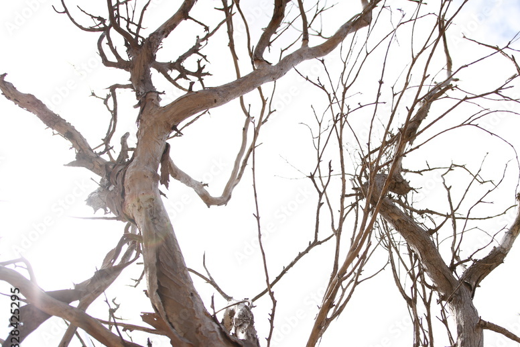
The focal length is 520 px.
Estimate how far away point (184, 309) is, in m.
1.548
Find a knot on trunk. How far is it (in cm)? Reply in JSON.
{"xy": [110, 192], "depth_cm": 197.2}
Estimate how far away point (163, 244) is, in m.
1.640
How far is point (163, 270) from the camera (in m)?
1.593
